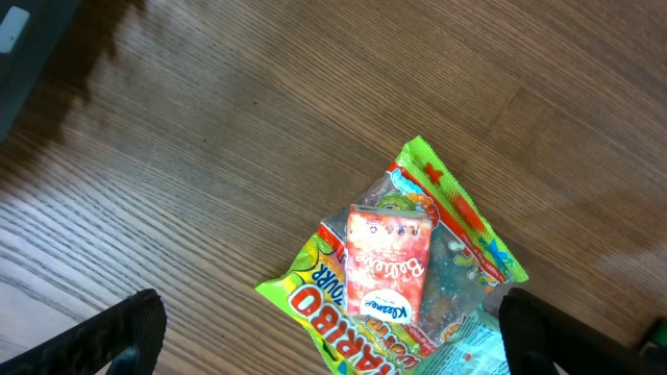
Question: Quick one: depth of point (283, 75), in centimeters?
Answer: ~24.5 centimeters.

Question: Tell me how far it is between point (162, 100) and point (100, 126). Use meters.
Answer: ~0.048 meters.

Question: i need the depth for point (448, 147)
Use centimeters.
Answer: ~26.1 centimeters.

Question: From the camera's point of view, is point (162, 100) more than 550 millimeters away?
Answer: No.

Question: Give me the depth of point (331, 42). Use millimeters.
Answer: ~244 millimeters.

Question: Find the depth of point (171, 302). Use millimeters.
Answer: ~265 millimeters.

